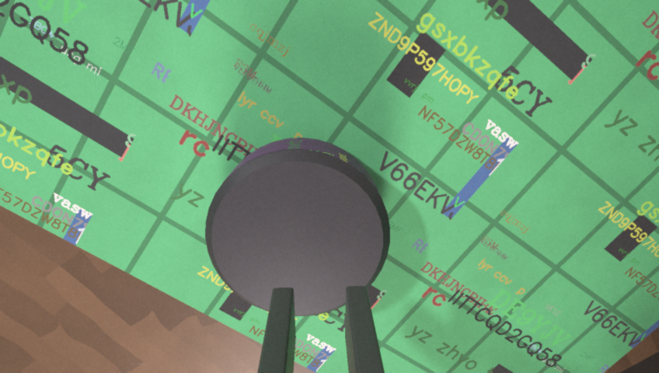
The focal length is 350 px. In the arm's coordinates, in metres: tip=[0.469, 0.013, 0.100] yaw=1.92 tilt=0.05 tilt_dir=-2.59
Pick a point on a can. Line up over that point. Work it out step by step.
Can: at (298, 225)
Where the gripper would land: (320, 258)
Error right in the picture: about -0.009 m
Error up in the picture: about 0.016 m
Picture right, in the arm's axes = (cos(yaw), sin(yaw)) = (cos(1.92), sin(1.92)) = (-0.342, 0.940)
Picture up, in the arm's axes = (-sin(yaw), cos(yaw)) = (-0.940, -0.342)
Move = error right * picture right + error up * picture up = -0.009 * (-0.342, 0.940) + 0.016 * (-0.940, -0.342) = (-0.012, -0.014) m
Target = tip + move = (0.469, 0.013) + (-0.012, -0.014) = (0.457, -0.001) m
Distance to move = sqrt((-0.012)^2 + (-0.014)^2) = 0.018 m
Lined up before moving (within 0.02 m)? 0.018 < 0.02, so yes
